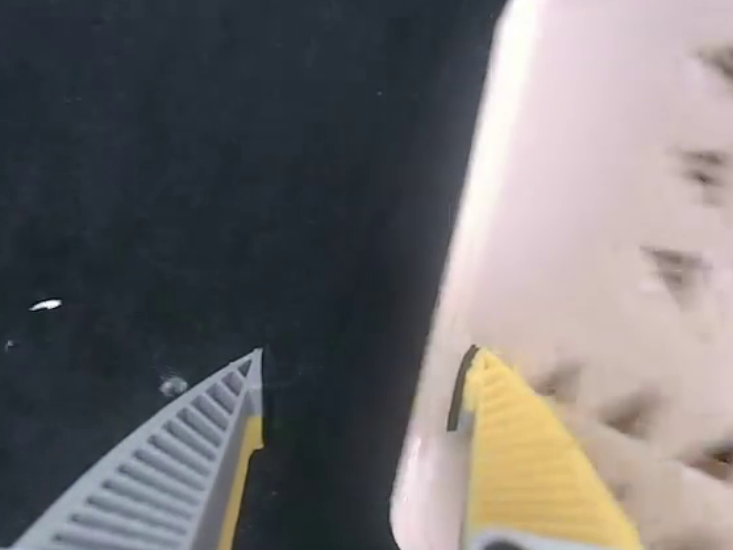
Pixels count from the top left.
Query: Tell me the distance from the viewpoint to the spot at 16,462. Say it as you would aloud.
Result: sixteen centimetres
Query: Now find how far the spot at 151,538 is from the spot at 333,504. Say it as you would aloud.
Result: ten centimetres
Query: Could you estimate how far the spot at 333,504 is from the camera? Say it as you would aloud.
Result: seventeen centimetres
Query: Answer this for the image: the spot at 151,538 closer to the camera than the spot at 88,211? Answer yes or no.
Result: yes
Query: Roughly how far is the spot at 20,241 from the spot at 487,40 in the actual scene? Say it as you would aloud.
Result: thirteen centimetres
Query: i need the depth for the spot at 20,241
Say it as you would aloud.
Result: fifteen centimetres
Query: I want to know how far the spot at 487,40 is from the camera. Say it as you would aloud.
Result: sixteen centimetres
